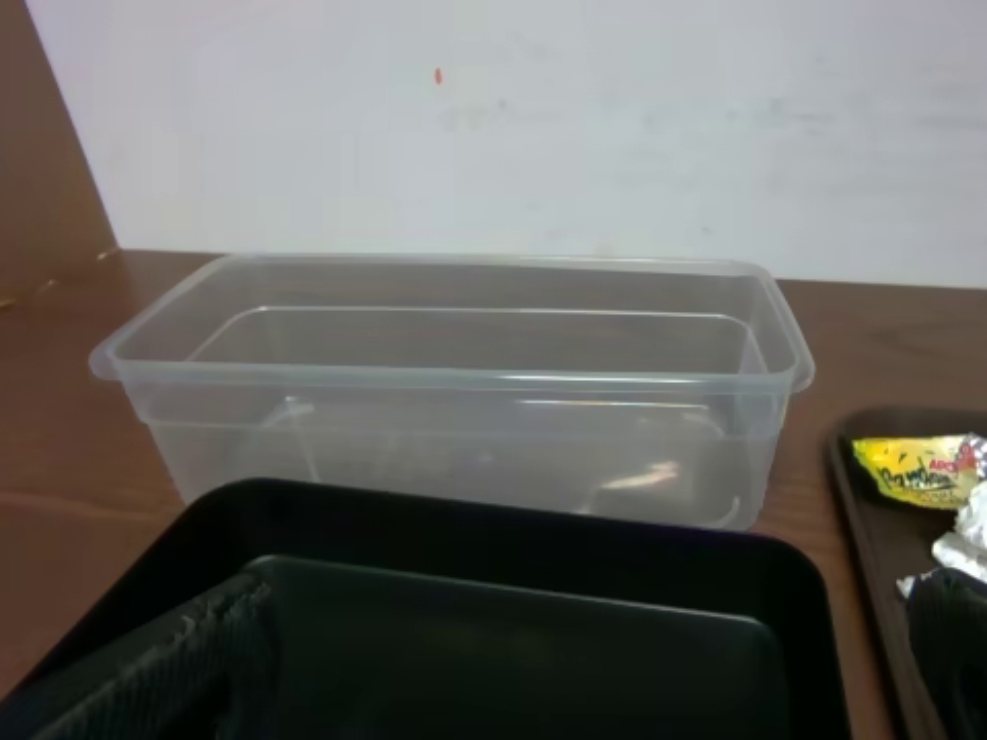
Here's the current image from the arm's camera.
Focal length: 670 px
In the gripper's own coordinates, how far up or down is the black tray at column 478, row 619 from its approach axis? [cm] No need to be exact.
down: 15 centimeters
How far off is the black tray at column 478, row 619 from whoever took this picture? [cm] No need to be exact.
approx. 29 centimeters
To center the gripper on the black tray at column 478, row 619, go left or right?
left
